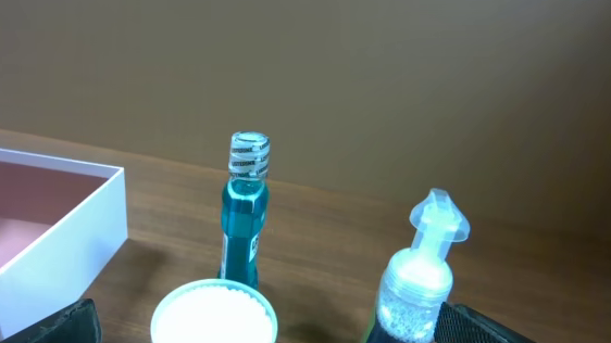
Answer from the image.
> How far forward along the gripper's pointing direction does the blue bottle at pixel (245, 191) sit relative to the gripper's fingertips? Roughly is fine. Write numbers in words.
one hundred seventy-seven millimetres
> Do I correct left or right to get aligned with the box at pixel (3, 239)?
left
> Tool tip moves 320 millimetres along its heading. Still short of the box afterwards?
no
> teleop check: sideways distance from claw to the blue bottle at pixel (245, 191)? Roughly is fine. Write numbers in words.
left: twenty-six millimetres
